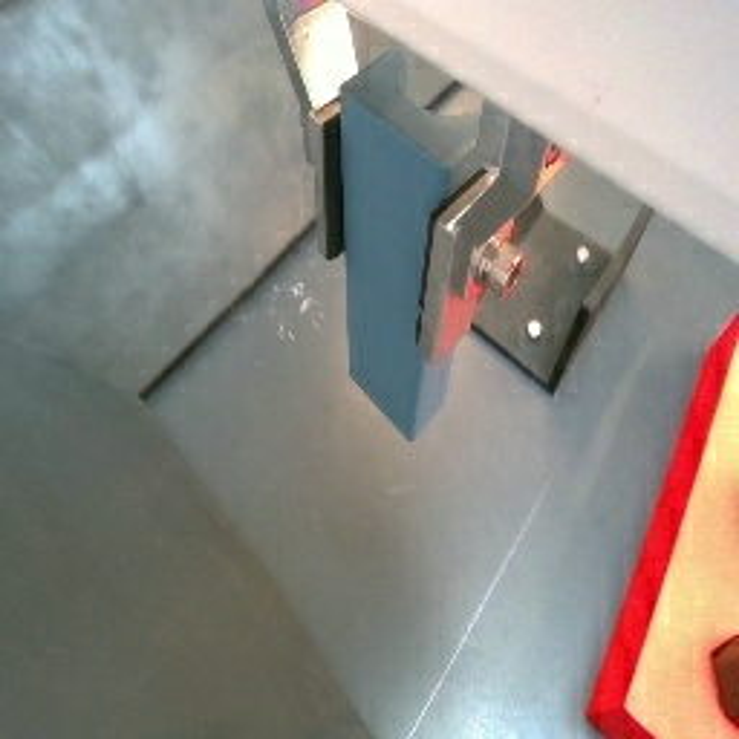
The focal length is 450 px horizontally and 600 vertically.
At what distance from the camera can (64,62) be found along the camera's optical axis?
0.311m

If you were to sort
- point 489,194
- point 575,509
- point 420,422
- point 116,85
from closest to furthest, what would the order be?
point 489,194 < point 420,422 < point 575,509 < point 116,85

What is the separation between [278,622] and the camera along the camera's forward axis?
25.9cm

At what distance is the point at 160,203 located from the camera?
33.8 centimetres

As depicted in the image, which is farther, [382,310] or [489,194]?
[382,310]

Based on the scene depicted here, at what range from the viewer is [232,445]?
322mm

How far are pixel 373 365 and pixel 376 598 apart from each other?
0.142 meters

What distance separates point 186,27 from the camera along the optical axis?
0.348 meters

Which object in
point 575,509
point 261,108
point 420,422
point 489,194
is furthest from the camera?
point 261,108

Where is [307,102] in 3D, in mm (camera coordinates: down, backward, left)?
(-57, -126, 15)

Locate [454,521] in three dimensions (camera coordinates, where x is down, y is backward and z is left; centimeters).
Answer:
(7.2, -29.4, -6.1)

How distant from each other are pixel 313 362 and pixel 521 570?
0.182 meters

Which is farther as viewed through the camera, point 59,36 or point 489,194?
point 59,36

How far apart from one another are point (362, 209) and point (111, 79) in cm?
28.5

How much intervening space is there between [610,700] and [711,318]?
0.250 meters

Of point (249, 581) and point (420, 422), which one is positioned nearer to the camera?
point (420, 422)

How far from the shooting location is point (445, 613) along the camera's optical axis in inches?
10.67

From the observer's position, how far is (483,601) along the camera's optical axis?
0.273 metres

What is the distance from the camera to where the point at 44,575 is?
0.653 feet

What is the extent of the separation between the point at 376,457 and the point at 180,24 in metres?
0.290

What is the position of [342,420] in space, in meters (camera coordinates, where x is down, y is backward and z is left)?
(0.026, -0.327, 0.013)

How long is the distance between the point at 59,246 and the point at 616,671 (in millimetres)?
392

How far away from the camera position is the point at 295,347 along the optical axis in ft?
1.165
